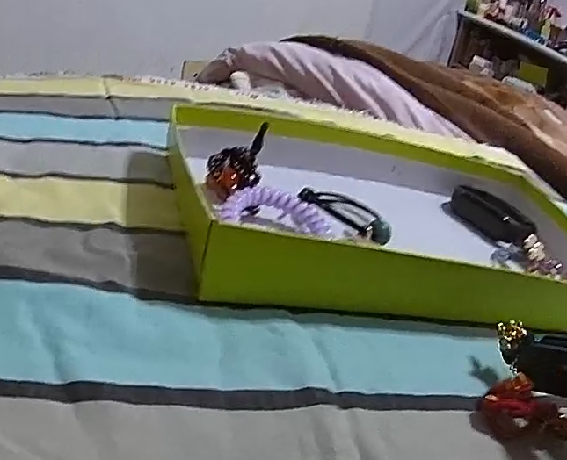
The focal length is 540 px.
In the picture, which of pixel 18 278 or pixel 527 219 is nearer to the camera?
pixel 18 278

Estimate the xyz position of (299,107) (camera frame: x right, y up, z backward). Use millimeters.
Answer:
(18, 111, -484)

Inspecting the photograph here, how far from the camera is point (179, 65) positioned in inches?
58.32

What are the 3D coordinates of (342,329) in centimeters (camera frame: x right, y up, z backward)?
(2.4, -3.9, -21.6)

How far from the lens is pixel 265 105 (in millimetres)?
466

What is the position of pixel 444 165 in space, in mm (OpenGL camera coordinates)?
(119, 51, -386)

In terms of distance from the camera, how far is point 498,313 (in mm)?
252

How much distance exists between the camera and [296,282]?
0.691 feet

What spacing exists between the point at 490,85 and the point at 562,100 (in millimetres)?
1552

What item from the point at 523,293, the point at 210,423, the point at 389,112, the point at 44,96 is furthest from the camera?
the point at 389,112

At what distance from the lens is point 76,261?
205 mm

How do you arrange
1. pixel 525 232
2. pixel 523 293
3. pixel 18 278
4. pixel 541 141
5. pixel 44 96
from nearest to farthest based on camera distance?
pixel 18 278, pixel 523 293, pixel 525 232, pixel 44 96, pixel 541 141

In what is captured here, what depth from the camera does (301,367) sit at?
189 mm

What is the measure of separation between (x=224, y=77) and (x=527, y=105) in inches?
27.02

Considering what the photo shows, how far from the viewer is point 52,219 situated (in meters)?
0.23

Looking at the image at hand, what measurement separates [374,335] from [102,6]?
127.0cm

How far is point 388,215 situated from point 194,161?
0.12m

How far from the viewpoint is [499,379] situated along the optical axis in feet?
0.73

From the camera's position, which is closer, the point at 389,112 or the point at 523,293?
the point at 523,293

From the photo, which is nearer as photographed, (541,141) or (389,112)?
(389,112)

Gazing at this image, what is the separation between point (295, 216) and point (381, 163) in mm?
127

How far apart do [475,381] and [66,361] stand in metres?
0.16

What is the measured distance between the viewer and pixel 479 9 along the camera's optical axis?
7.719ft
